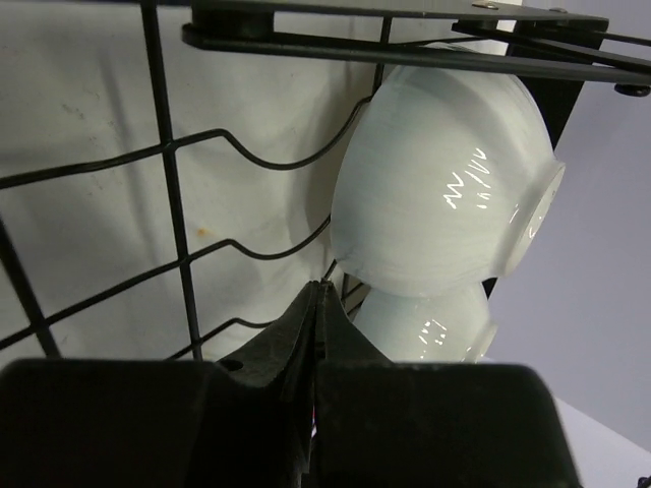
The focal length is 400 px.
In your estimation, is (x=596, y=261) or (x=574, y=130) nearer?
(x=574, y=130)

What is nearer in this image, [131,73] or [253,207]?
[131,73]

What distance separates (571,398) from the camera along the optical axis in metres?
0.586

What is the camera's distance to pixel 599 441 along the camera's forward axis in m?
0.565

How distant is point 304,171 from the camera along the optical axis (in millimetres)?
181

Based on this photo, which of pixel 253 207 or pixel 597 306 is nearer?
pixel 253 207

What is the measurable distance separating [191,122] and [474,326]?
190 mm

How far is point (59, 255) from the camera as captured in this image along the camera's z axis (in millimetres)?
109

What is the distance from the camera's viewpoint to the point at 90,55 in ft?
0.309

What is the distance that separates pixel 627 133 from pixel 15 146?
1.271 feet

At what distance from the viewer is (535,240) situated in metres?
0.443

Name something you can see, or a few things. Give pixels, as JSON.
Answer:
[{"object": "white bowls", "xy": [437, 194]}]

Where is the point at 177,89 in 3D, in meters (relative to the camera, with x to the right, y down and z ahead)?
(-0.045, -0.044, 0.116)

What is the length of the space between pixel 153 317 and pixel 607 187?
0.382 m

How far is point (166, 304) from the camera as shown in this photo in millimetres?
149

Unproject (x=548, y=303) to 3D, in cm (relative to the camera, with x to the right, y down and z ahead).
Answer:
(26.7, 7.6, 49.2)

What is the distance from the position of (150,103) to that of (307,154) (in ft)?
0.252

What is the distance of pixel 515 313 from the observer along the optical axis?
54.5 cm
